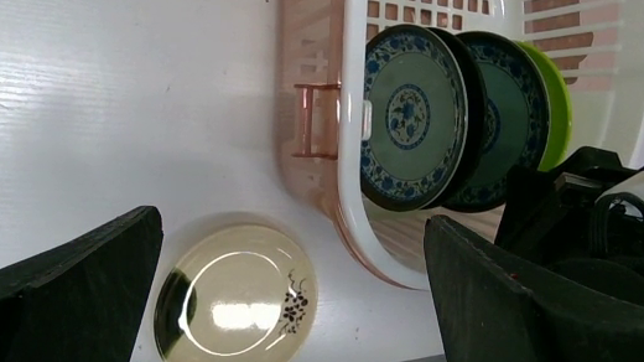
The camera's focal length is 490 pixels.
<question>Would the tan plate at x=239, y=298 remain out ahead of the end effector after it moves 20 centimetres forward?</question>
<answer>no</answer>
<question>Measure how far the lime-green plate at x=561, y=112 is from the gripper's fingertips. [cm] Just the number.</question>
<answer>33.1</answer>
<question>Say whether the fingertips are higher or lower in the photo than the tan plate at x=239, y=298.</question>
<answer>higher</answer>
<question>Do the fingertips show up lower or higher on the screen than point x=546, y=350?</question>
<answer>higher</answer>
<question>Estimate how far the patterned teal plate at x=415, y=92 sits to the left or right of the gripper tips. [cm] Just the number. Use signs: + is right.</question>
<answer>8.9</answer>
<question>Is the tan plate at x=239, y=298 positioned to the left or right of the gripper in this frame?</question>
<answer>left</answer>
